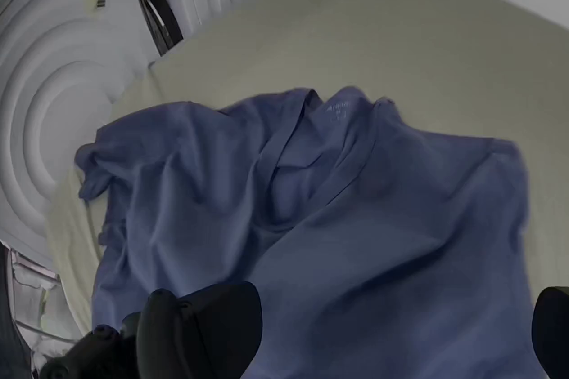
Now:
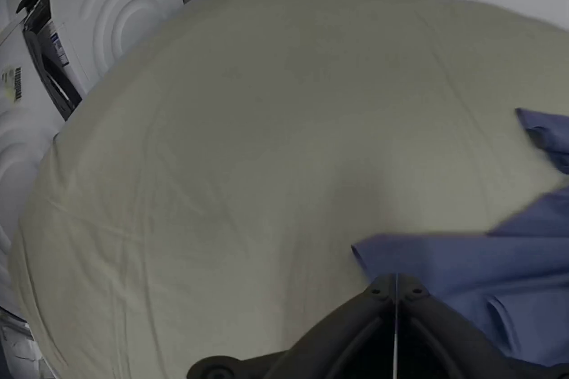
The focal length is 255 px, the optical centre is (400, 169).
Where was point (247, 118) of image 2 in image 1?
[500, 138]
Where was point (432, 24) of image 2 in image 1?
out of view
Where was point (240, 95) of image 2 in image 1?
[478, 105]
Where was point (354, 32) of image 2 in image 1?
[544, 64]
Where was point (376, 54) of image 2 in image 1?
out of view
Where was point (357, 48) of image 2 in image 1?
[556, 86]
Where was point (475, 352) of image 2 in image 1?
on the gripper
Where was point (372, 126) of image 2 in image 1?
out of view
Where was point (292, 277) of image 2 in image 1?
out of view
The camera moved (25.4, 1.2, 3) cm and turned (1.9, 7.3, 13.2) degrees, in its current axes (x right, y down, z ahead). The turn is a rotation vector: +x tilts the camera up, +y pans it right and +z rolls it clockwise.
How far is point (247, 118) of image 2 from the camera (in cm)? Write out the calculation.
Match in image 1: (500, 138)
Lens distortion: too large to triangulate
Estimated depth ≈ 26.8 cm
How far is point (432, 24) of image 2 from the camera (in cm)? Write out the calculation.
Match in image 1: out of view, so can't triangulate
Estimated depth ≈ 48.8 cm
